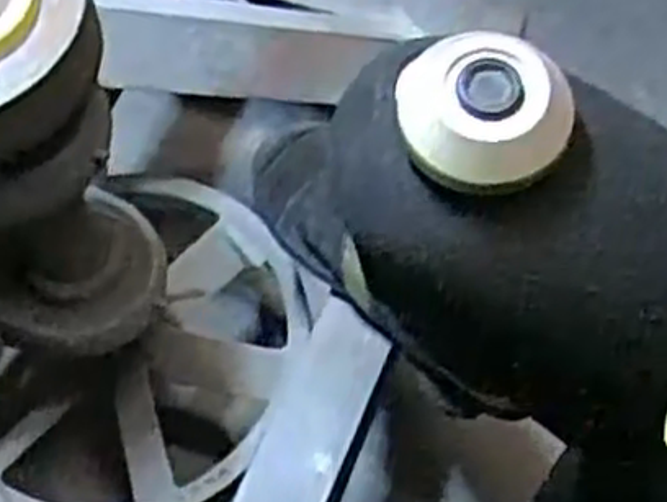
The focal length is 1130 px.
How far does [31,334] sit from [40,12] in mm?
298

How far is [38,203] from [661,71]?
826 millimetres

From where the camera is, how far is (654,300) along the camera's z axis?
1.430 feet

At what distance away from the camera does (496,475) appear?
1047 millimetres

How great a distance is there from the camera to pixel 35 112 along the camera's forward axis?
60.4cm

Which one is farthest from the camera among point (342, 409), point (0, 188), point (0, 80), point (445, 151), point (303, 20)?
point (303, 20)

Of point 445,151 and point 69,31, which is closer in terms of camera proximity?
point 445,151

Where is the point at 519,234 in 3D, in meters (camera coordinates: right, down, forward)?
(0.070, -0.006, 0.421)

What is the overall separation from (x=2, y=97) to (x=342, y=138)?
188 mm

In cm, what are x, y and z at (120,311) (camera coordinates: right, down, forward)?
(-15.0, 4.3, 80.6)

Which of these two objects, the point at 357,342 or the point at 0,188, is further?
the point at 357,342

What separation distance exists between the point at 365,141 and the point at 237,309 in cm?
69.2

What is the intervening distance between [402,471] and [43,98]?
59.0cm

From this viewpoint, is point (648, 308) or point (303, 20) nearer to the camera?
point (648, 308)

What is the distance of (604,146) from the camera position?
0.421 meters

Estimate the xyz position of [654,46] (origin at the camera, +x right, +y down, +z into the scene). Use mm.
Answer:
(368, -234, 1269)

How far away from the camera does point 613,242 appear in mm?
425

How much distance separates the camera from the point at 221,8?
0.872 meters

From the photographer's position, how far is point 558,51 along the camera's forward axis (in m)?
1.252

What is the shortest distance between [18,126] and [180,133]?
1.929 ft

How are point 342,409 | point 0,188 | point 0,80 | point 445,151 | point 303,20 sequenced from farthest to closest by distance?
point 303,20 → point 342,409 → point 0,188 → point 0,80 → point 445,151

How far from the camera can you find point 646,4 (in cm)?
129.5

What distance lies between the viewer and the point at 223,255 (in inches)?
37.84
